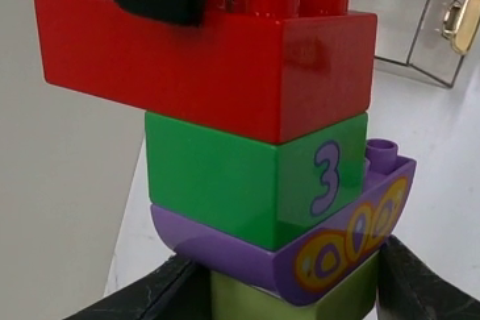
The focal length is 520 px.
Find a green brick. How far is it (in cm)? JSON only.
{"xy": [258, 191], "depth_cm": 8.8}
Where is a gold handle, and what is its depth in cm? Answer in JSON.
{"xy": [463, 16], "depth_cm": 32.1}
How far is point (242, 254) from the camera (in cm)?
9.7
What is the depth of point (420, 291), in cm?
9.8
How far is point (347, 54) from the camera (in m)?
0.093
